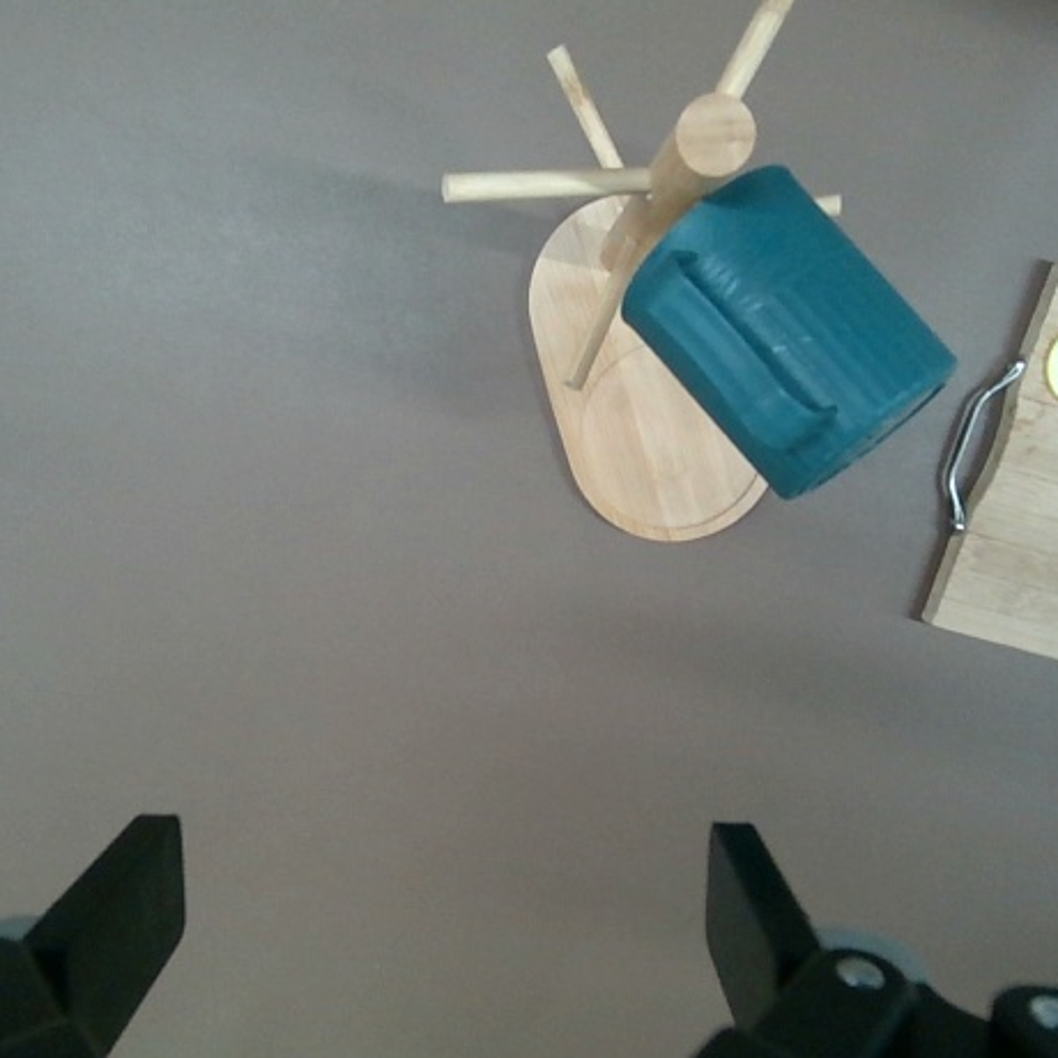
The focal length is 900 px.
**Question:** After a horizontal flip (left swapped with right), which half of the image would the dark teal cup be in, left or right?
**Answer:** left

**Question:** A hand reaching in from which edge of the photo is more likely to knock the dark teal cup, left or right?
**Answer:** right

